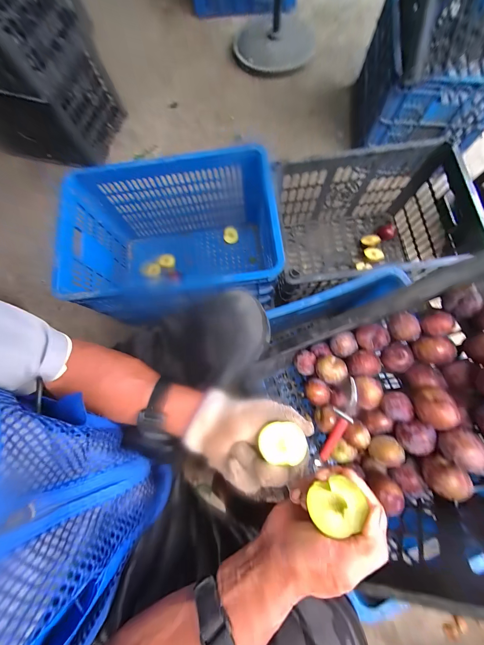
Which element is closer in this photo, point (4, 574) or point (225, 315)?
point (4, 574)

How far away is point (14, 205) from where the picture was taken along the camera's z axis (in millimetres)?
906

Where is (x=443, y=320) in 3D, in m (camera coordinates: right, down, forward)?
(0.365, -0.004, 0.418)

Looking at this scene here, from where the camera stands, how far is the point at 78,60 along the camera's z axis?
63.7cm

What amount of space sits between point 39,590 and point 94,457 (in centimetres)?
9.2

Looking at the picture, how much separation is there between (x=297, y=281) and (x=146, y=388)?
0.393 metres

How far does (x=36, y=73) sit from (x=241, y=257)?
762 millimetres

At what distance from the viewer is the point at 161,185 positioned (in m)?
0.645

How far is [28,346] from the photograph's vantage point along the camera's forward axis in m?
0.242

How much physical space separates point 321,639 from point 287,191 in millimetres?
862

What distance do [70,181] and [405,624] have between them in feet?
4.676

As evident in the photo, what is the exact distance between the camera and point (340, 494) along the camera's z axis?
0.728ft

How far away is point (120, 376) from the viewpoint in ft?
0.972

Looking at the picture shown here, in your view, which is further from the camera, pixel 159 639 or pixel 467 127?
pixel 467 127

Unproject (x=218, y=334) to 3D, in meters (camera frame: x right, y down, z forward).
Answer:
(-0.033, 0.017, 0.313)

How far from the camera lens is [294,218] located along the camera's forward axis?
83.9 centimetres

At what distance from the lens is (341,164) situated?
2.166 ft

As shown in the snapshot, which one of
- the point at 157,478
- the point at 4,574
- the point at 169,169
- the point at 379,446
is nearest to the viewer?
the point at 4,574

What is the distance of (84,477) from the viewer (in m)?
0.226

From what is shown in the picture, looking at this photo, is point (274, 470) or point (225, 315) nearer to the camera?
point (274, 470)

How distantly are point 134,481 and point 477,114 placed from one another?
52.18 inches

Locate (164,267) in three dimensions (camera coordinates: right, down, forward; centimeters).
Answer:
(-34.1, -24.3, 101.3)

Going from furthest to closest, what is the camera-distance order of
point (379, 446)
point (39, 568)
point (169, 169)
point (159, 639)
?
point (169, 169)
point (379, 446)
point (159, 639)
point (39, 568)
